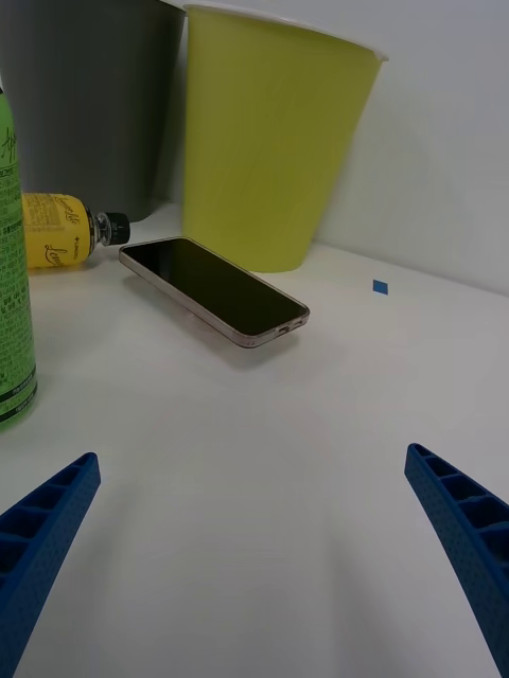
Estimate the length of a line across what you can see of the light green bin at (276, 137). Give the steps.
Physical size ≈ 17.4 cm
Opposite edges: (185, 119), (340, 169)
Apparent size = sqrt((340 - 185)^2 + (169 - 119)^2) = 163 px
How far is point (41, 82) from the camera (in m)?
0.40
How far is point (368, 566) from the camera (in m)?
0.20
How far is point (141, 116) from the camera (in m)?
0.45
